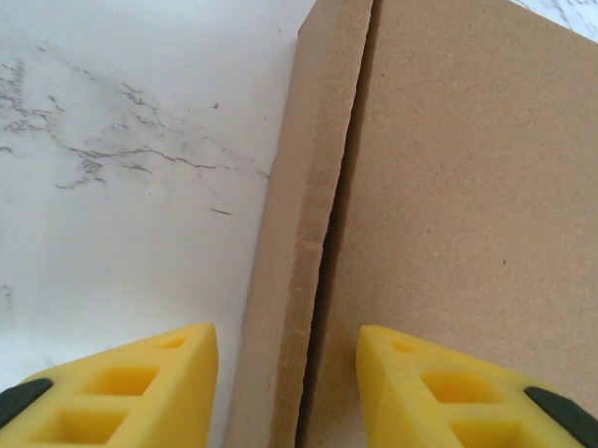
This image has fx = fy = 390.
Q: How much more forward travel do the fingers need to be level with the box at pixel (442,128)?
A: approximately 0.038 m
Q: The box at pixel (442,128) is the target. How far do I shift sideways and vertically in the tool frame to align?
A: right 0.042 m, up 0.044 m
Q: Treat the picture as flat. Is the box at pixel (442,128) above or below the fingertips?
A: above
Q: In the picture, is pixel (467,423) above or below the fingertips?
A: below
